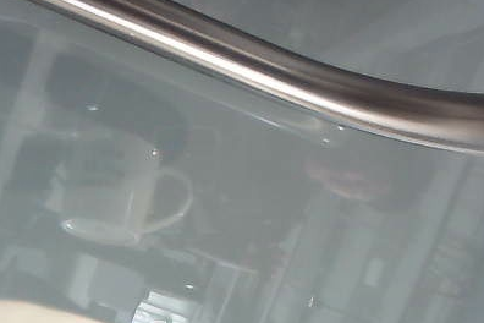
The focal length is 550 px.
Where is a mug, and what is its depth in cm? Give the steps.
Location: (113, 174)
Endpoints: (61, 174), (188, 207)
Size in pixels = sqrt((188 - 61)^2 + (207 - 174)^2) = 131 px
Real size ≈ 7.8 cm
Depth = focal length * real size / size in pixels = 550 * 7.8 / 131 = 32.7 cm
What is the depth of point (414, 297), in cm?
35.2
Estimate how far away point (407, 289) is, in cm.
35.1
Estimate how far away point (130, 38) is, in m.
0.25
